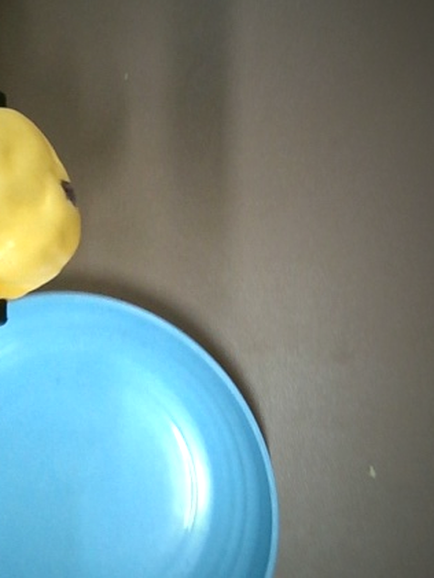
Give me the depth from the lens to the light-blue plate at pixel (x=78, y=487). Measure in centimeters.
26.7 cm.
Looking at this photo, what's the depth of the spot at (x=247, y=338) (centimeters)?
26.7 cm.
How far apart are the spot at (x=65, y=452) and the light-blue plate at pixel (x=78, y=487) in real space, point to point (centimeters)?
1.9 cm.
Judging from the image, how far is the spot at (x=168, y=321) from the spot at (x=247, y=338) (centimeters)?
4.0 cm.
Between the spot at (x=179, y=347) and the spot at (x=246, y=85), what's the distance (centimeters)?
13.5 cm.
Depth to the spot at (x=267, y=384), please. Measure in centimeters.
26.7 cm.
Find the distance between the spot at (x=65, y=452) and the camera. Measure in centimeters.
26.7 cm.
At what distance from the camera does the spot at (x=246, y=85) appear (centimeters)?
26.4 cm.
